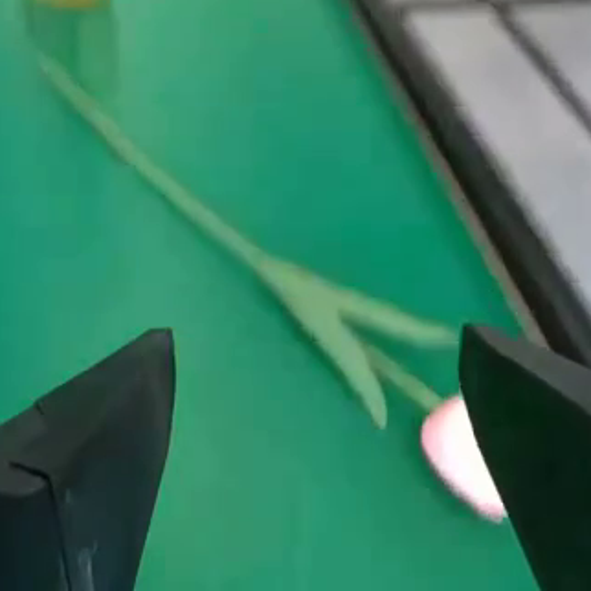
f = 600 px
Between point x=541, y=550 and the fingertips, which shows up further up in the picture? the fingertips
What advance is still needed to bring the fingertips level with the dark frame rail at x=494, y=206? 0.227 m
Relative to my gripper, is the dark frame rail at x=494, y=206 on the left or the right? right
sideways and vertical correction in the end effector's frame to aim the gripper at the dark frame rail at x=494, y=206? right: 0.126 m and down: 0.034 m
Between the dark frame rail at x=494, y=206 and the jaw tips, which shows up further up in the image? the dark frame rail at x=494, y=206
